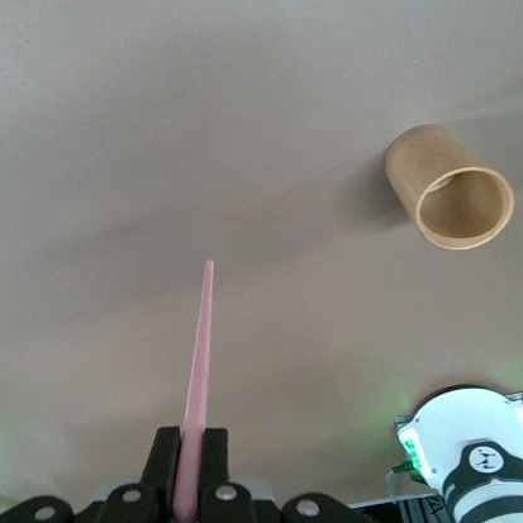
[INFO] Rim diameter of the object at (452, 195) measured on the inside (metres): 0.074
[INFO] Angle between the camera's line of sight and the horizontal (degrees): 59
